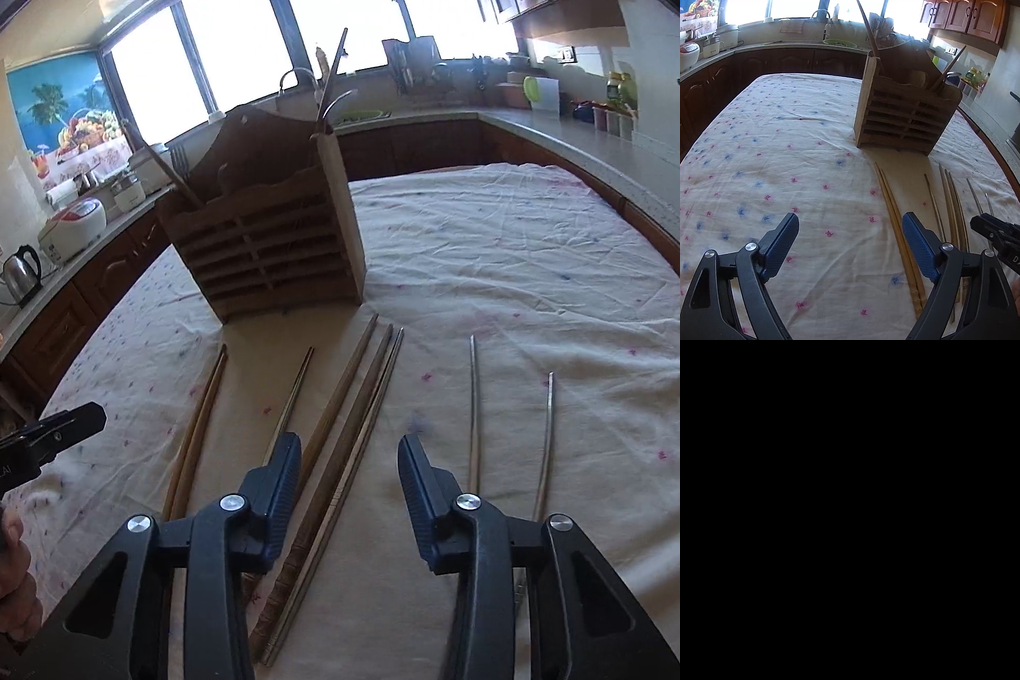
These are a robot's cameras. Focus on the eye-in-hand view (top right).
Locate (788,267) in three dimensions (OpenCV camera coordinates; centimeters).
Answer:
(-5.6, 8.9, 12.0)

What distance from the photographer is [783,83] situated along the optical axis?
39.0 cm

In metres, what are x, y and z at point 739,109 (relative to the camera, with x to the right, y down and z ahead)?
(-0.237, -0.130, 0.269)

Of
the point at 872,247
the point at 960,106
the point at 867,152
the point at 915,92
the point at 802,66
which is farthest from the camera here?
the point at 802,66

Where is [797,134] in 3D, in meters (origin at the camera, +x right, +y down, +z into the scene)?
(-0.083, -0.056, 0.243)

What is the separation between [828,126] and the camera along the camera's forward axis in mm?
273

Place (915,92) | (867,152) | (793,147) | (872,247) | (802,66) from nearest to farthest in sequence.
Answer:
(872,247) → (915,92) → (793,147) → (867,152) → (802,66)

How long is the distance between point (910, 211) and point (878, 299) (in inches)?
4.44

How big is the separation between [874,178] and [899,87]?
0.125 metres

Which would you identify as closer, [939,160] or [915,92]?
[915,92]

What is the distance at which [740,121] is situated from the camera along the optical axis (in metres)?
0.244

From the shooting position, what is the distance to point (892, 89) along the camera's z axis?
0.599 ft

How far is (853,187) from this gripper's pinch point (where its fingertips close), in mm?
69

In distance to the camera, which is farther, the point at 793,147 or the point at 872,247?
the point at 793,147

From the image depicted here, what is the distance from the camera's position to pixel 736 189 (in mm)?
158

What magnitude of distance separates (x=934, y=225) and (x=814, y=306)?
0.167 metres

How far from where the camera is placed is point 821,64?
3.431 feet

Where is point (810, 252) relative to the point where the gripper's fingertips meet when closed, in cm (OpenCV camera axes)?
(-3.6, 4.1, 0.5)

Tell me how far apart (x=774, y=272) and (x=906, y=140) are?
249 mm

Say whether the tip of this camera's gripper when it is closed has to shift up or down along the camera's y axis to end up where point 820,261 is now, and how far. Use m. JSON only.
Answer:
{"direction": "down", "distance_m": 0.048}

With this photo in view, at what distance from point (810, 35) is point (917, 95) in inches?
66.02

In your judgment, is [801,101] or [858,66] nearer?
[801,101]

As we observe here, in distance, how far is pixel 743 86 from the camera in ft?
3.472

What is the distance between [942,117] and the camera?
215mm

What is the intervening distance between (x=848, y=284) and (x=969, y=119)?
27.55 inches

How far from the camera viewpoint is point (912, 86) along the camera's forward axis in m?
0.179

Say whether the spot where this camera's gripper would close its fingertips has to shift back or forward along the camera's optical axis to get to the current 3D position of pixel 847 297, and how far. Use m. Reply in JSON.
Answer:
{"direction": "back", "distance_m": 0.019}
